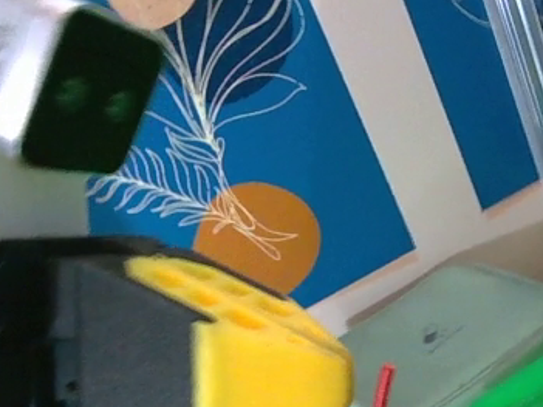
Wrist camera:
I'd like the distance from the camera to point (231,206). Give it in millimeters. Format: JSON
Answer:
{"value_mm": 761}
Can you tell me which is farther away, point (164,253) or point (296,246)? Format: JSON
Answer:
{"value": "point (296,246)"}
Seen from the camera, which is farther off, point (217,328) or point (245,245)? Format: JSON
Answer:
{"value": "point (245,245)"}
